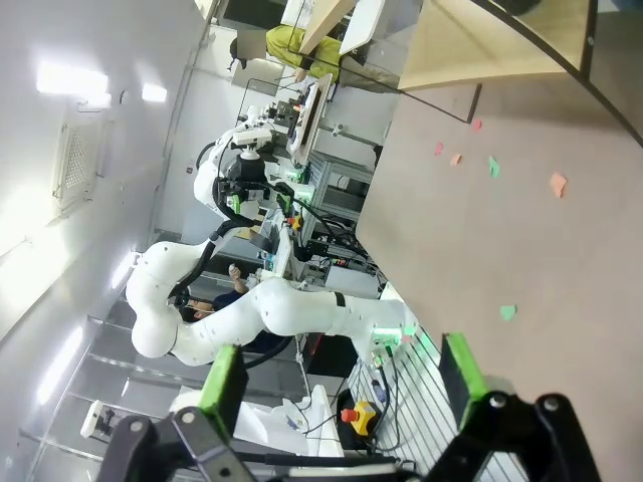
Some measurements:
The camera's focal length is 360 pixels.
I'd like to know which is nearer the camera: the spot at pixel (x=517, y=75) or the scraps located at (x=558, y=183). Of the scraps located at (x=558, y=183) and the spot at pixel (x=517, y=75), the one nearer the lens is the spot at pixel (x=517, y=75).
